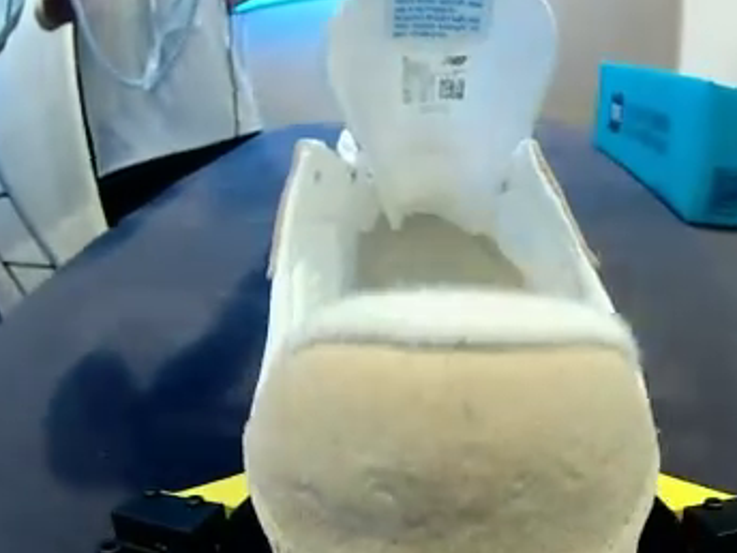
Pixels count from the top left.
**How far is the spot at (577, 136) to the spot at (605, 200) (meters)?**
0.365 m

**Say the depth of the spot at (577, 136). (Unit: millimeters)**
706 mm

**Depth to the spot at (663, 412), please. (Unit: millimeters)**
165 mm

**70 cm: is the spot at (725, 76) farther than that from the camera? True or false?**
true

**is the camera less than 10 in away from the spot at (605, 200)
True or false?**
false

